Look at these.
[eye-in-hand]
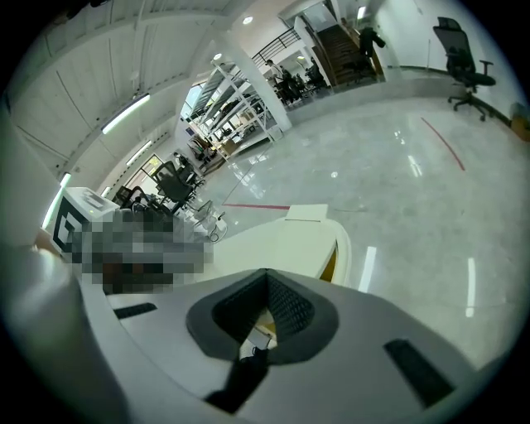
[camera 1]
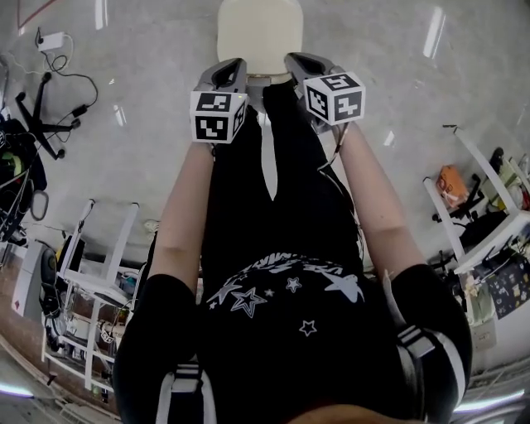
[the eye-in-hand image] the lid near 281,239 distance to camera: 0.28 m.
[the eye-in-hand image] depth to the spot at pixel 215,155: 6.11 m.
